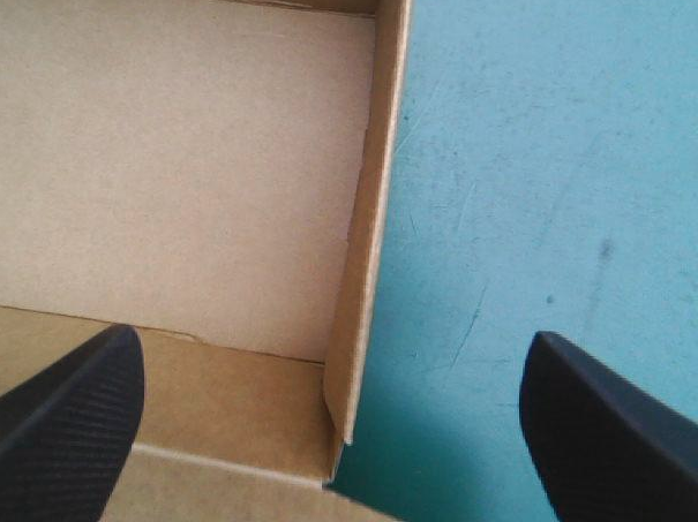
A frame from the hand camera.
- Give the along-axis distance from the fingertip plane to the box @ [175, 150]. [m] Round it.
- 0.19 meters
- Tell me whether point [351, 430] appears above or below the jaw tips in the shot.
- Below
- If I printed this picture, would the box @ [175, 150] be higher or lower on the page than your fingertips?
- Higher
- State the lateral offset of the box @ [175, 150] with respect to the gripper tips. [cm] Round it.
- Left 8 centimeters
